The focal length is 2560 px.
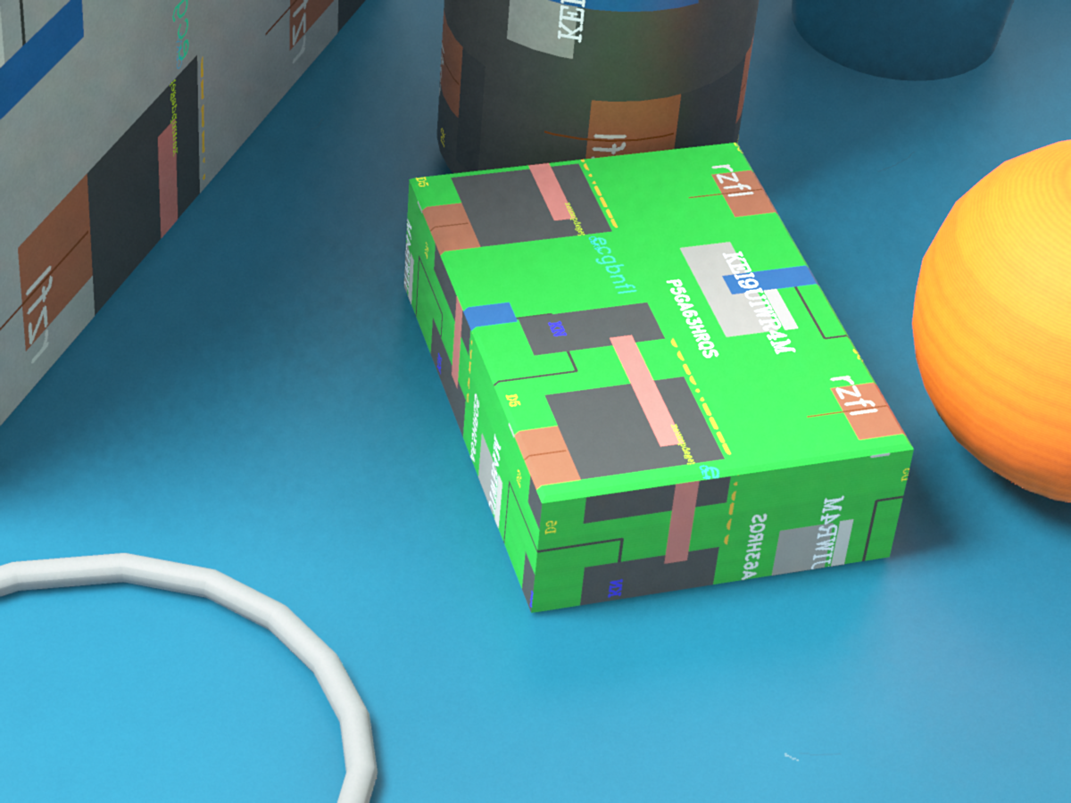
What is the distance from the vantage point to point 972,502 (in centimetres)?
46.4

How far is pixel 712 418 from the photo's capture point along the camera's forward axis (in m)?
0.435

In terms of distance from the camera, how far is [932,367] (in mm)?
450

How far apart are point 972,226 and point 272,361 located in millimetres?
132

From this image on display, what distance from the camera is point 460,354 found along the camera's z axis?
459 mm

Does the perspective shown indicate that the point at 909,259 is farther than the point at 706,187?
Yes

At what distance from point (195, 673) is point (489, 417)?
6.8 centimetres

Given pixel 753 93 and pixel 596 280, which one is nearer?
pixel 596 280

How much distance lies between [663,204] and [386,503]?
0.080 m

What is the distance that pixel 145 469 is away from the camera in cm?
45.5

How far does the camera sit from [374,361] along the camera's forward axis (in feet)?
1.582

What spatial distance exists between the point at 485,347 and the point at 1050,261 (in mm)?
98

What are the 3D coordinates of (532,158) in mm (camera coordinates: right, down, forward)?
(-1, -48, 500)

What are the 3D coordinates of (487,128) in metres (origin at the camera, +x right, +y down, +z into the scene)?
(-0.009, -0.054, 0.502)

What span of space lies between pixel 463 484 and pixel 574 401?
1.31 inches

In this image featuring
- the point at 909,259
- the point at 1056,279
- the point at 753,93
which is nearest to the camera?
the point at 1056,279

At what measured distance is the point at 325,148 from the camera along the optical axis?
0.533 metres

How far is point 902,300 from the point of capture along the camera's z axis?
1.666ft

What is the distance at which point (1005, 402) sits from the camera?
0.436m

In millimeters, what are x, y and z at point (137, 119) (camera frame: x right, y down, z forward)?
(-74, -53, 477)

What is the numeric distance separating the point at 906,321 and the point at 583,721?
12.7 centimetres

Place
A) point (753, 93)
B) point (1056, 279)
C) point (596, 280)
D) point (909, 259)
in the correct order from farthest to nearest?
point (753, 93) → point (909, 259) → point (596, 280) → point (1056, 279)

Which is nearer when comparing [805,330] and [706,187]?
[805,330]
